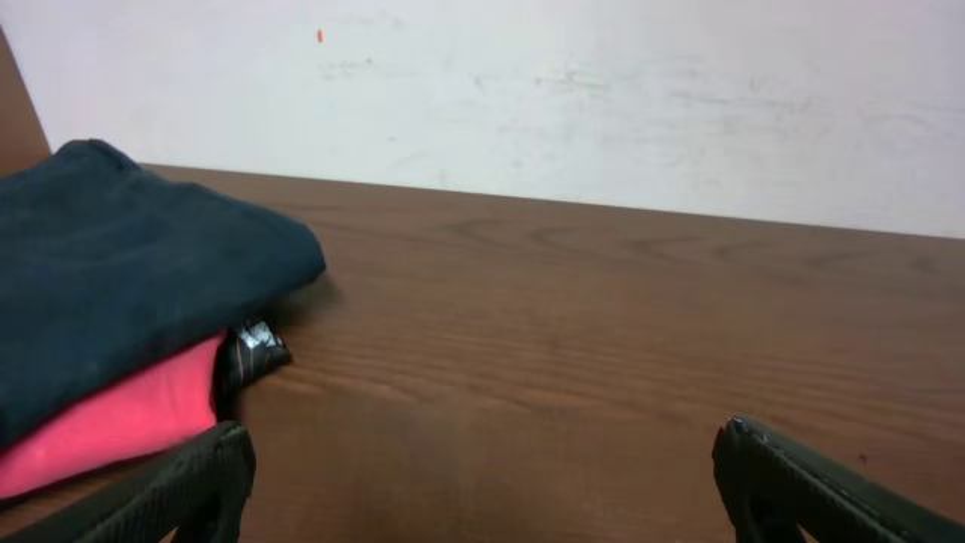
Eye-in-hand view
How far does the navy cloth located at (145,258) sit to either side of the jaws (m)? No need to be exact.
I'd say 0.20 meters to the left.
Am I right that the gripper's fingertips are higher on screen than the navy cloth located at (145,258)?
No.
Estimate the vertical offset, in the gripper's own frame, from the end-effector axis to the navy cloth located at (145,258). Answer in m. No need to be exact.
It's 0.05 meters down.
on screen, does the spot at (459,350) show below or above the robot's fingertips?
In the picture, the spot at (459,350) is above the robot's fingertips.
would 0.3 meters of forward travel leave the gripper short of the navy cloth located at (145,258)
No
